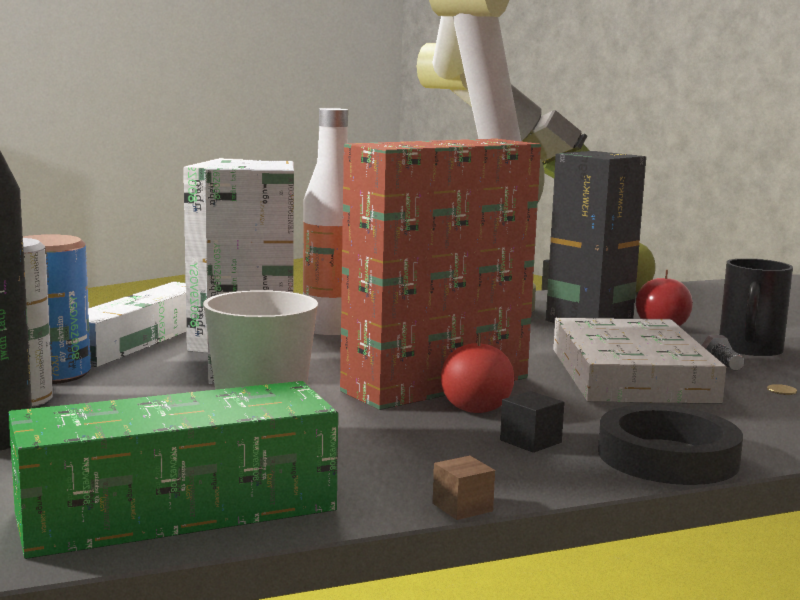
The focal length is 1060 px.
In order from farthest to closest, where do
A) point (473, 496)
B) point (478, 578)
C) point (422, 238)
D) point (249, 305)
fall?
point (478, 578) → point (422, 238) → point (249, 305) → point (473, 496)

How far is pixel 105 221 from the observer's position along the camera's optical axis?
4.102 meters

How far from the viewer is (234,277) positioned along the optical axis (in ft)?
2.996

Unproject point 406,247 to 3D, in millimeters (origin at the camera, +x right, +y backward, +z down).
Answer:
(5, -860, -43)

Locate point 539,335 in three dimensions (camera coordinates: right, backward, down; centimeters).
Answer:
(14.9, -112.8, 3.8)

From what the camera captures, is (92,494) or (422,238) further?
(422,238)

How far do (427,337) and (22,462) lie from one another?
385mm

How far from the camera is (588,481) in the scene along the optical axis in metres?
0.742

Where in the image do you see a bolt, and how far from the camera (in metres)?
(723,351), 1.018 metres

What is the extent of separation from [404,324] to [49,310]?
0.997 feet

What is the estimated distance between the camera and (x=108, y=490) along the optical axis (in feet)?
2.028

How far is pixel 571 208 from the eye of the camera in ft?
3.750

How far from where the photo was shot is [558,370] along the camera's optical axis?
100.3 centimetres

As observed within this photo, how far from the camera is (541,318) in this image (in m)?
1.201

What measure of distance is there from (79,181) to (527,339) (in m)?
3.345

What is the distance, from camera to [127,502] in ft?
2.049

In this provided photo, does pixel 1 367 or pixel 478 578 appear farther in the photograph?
pixel 478 578

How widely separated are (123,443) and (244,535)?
0.094 metres
